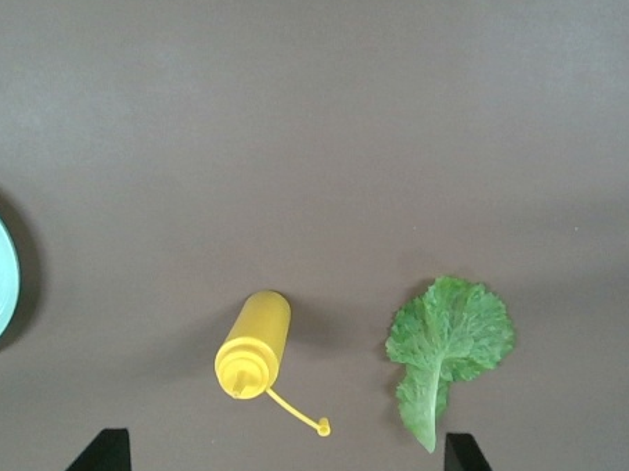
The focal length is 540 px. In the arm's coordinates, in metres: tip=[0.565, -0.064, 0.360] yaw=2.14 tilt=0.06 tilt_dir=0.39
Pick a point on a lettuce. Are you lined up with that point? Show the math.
Lettuce: pixel (446, 352)
Spot straight below the gripper: (316, 246)
Error right in the image ~ 0.125 m
Error up in the image ~ -0.102 m
Image right, in the arm's axes = (cos(yaw), sin(yaw)) = (cos(2.14), sin(2.14)) = (-0.539, 0.842)
Image up, in the arm's axes = (-sin(yaw), cos(yaw)) = (-0.842, -0.539)
Move = error right * image right + error up * image up = 0.125 * (-0.539, 0.842) + (-0.102) * (-0.842, -0.539) = (0.019, 0.160) m
Target = tip + move = (0.565, -0.064) + (0.019, 0.160) = (0.584, 0.096) m
Length of the move = sqrt(0.019**2 + 0.160**2) = 0.161 m
Lined up (within 0.02 m)? 0.161 >= 0.02, so no
